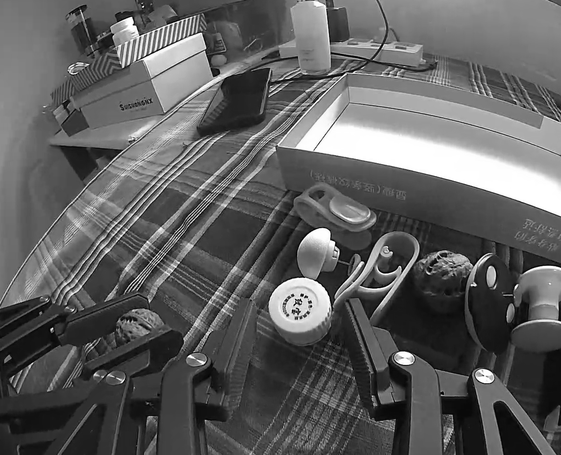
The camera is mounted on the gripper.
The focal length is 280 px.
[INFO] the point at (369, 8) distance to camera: 44.0 cm
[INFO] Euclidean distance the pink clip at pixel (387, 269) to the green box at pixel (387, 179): 4.9 cm
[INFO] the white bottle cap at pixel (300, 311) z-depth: 11.1 cm
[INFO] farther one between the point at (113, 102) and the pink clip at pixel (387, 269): The point at (113, 102)
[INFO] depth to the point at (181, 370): 7.1 cm
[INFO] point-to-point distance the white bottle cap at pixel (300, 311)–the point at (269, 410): 4.7 cm
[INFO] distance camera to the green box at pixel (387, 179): 13.9 cm
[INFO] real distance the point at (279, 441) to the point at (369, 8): 69.6 cm
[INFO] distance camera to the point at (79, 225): 23.0 cm
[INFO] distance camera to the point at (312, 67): 34.2 cm
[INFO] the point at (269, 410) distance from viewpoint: 10.1 cm
